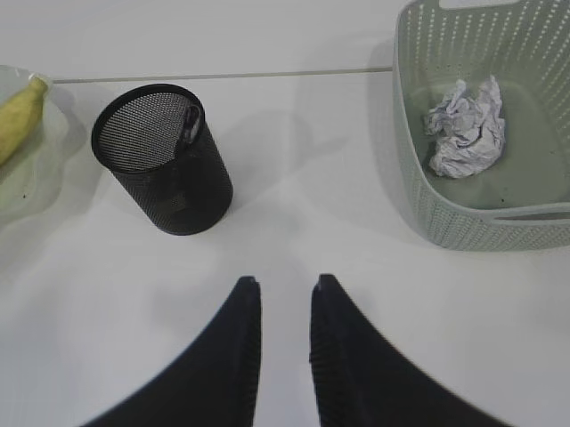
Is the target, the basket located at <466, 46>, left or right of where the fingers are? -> right
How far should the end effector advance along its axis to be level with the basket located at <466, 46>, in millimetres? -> approximately 315 millimetres
